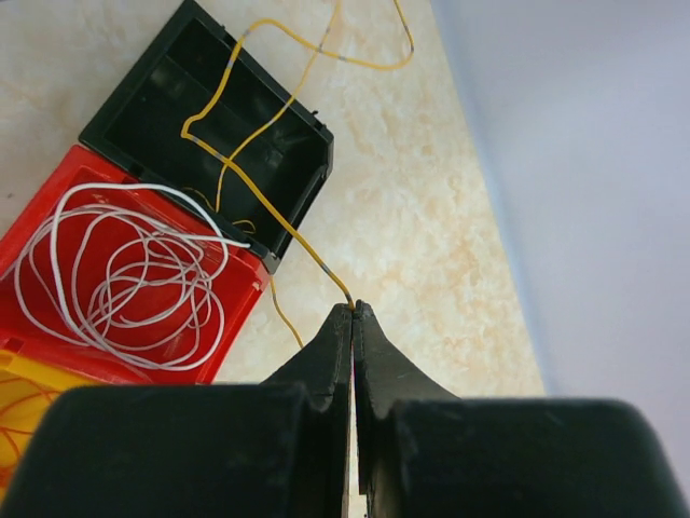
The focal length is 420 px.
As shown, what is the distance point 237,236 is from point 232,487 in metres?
0.29

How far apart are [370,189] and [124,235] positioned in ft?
0.85

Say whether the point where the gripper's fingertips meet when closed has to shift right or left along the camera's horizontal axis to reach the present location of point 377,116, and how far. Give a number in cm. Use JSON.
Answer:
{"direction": "right", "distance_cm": 3.0}

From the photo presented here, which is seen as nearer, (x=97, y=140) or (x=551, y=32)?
(x=97, y=140)

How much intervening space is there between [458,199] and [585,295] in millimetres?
247

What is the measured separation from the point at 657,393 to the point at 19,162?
82.1 centimetres

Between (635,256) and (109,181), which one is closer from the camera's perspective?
(109,181)

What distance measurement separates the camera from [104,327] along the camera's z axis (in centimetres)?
31.8

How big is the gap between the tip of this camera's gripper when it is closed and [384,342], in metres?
0.05

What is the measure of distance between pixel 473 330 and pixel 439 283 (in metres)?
0.11

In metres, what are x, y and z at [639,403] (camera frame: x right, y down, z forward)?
(0.464, 0.229, 0.667)

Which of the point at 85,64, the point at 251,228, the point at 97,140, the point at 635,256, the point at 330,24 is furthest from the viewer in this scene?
the point at 635,256

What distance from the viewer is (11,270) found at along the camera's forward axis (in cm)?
25.0

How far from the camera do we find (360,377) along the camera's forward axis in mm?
84

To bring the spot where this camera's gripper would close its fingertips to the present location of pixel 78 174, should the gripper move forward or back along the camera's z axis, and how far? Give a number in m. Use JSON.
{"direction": "forward", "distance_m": 0.097}

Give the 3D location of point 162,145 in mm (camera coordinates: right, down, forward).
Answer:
(-153, -93, 341)

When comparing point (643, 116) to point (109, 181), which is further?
point (643, 116)

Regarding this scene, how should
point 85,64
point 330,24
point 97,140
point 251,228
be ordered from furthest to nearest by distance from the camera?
1. point 330,24
2. point 251,228
3. point 85,64
4. point 97,140

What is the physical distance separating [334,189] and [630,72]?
326 millimetres

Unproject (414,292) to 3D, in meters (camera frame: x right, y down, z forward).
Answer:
(0.082, 0.043, 0.543)

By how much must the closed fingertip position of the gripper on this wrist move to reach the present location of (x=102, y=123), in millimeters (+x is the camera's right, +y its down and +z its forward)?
(-149, -101, 100)

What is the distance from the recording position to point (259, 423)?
0.107 ft

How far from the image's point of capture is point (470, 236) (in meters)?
0.60

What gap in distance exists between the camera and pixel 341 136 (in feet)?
1.48

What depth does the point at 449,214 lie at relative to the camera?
56.9cm

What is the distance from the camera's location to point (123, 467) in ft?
0.10

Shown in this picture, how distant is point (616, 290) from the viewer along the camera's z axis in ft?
1.91
